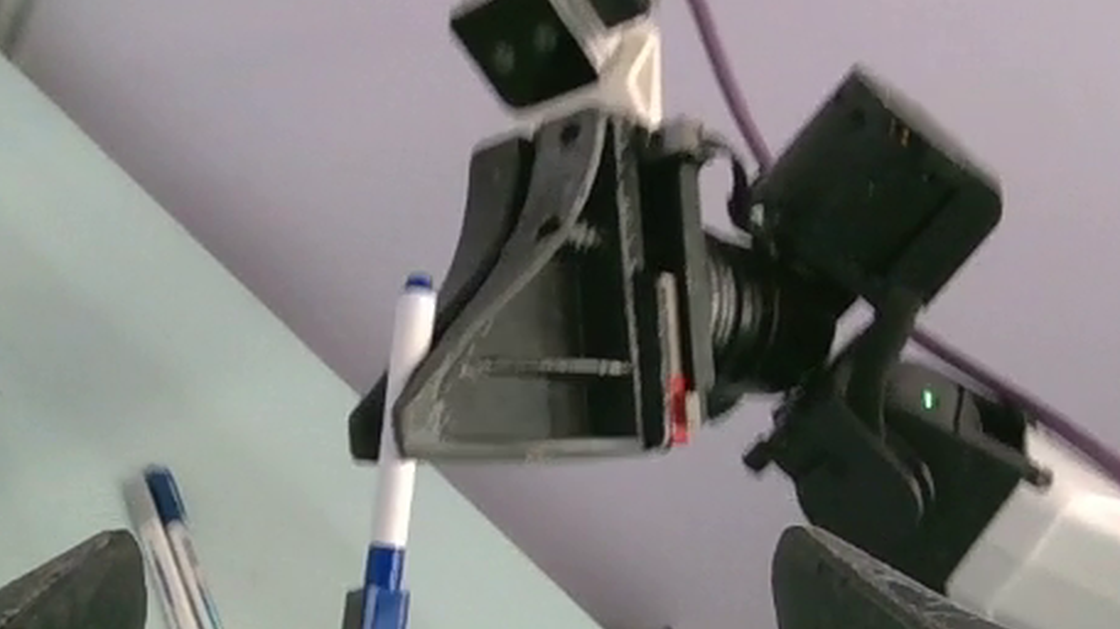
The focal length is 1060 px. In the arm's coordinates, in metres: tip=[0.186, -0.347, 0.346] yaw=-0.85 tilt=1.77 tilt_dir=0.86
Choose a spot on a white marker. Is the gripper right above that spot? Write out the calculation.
White marker: at (379, 605)
Where the gripper would land: below the image
Error right in the image: about 0.027 m
Error up in the image: about 0.063 m
Image right, in the arm's axes = (cos(yaw), sin(yaw)) = (cos(-0.85), sin(-0.85)) = (0.660, -0.751)
Image up, in the arm's axes = (-sin(yaw), cos(yaw)) = (0.751, 0.660)
Move = error right * image right + error up * image up = 0.027 * (0.660, -0.751) + 0.063 * (0.751, 0.660) = (0.065, 0.021) m
Goal = tip + move = (0.186, -0.347) + (0.065, 0.021) = (0.251, -0.326) m
Length of the move = sqrt(0.065^2 + 0.021^2) = 0.068 m
Lined up (within 0.02 m)? 0.068 >= 0.02, so no
